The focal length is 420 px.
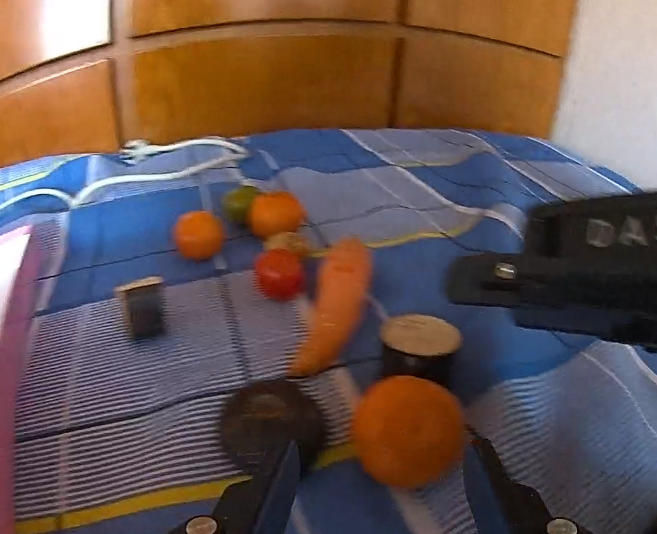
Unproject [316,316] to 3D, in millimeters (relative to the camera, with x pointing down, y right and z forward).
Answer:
(24, -6, 205)

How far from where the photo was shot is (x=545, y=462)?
0.136 meters

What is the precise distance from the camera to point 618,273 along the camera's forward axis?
65 mm

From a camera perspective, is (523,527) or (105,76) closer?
(523,527)

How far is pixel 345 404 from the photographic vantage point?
0.172 m

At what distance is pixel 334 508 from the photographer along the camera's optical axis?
0.129m

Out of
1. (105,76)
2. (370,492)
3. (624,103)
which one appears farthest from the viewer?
(624,103)

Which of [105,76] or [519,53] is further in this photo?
[519,53]

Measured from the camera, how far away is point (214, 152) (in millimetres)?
461

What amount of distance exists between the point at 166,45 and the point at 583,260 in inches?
21.46

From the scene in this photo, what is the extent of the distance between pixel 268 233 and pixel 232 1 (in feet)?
1.204

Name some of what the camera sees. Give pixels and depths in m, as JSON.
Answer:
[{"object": "big orange", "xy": [409, 432], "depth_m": 0.126}, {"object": "blue checked cloth", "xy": [507, 187], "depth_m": 0.375}, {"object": "tomato", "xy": [280, 274], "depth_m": 0.234}, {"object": "carrot", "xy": [336, 306], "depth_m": 0.209}]

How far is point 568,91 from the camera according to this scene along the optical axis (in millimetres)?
682

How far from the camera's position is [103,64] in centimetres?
42.8

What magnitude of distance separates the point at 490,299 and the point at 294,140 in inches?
16.52

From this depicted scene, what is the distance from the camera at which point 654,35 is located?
1.532 feet

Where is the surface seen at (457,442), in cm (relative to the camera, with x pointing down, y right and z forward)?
(6.0, 4.4, 13.0)
